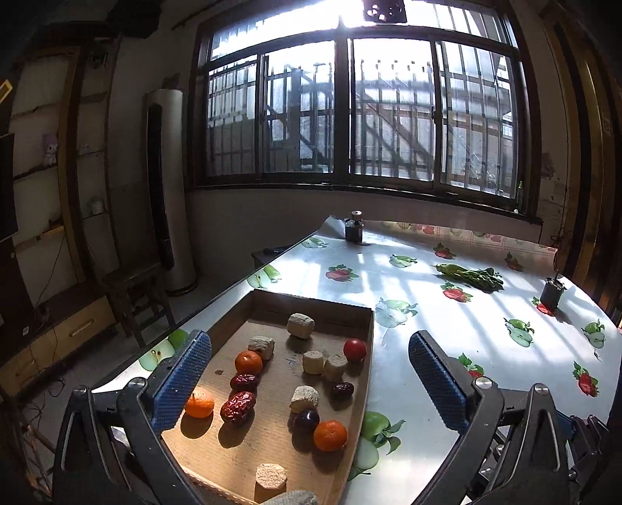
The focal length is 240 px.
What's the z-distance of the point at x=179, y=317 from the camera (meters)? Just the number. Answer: 1.52
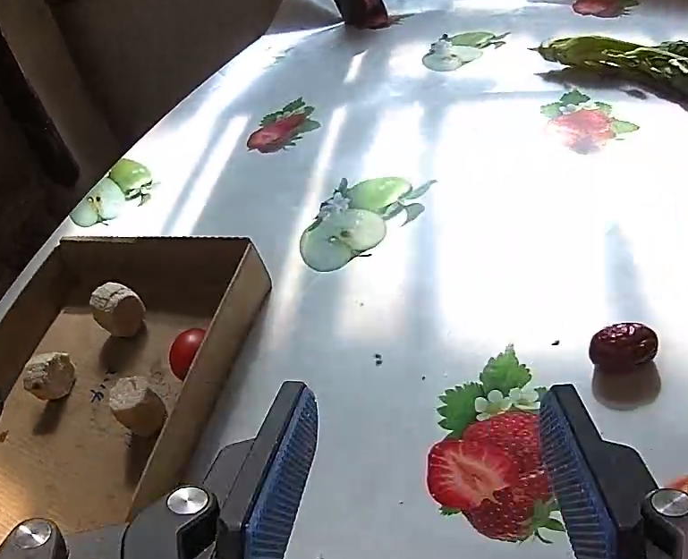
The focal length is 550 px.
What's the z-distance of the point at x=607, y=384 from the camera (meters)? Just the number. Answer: 0.22
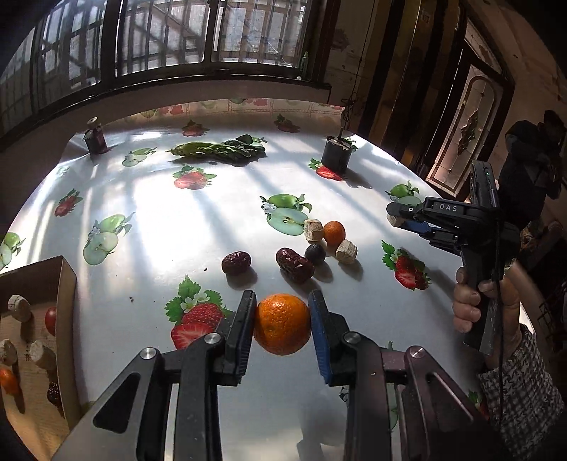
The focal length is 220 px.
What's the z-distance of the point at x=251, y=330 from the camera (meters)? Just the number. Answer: 0.10
